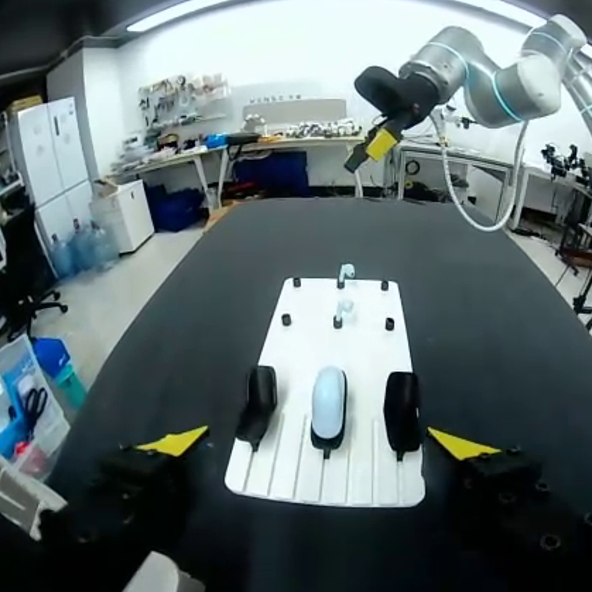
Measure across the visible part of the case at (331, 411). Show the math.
Actual span ≈ 2.5 cm
Opposite edges: (311, 410), (345, 412)
Apparent span = √((345 − 311)² + (412 − 410)²) = 34 px
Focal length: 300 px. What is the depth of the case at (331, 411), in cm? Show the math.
Depth = focal length × actual span / apparent span = 300 × 2.5 / 34 = 22.1 cm
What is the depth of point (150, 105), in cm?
233.3
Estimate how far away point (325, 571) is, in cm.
15.9
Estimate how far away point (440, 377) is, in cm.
29.3
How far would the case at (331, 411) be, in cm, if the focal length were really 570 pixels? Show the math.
Depth = focal length × actual span / apparent span = 570 × 2.5 / 34 = 41.9 cm
